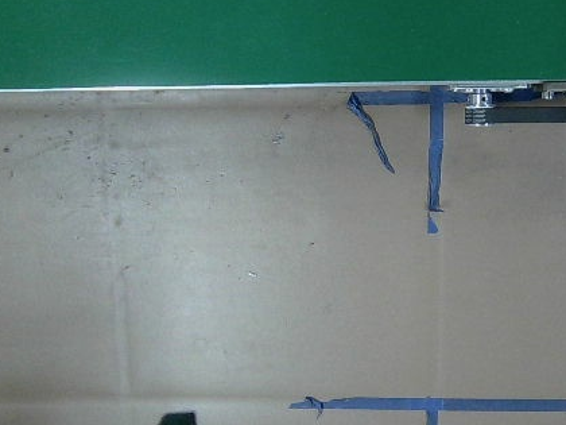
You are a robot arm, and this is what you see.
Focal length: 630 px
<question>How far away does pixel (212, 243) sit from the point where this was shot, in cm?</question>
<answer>49.4 cm</answer>
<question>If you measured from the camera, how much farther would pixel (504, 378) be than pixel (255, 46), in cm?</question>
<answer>8.8 cm</answer>
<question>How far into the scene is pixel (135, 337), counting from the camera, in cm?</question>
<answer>51.7 cm</answer>
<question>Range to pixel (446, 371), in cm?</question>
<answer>48.6 cm</answer>
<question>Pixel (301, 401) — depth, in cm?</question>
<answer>50.7 cm</answer>
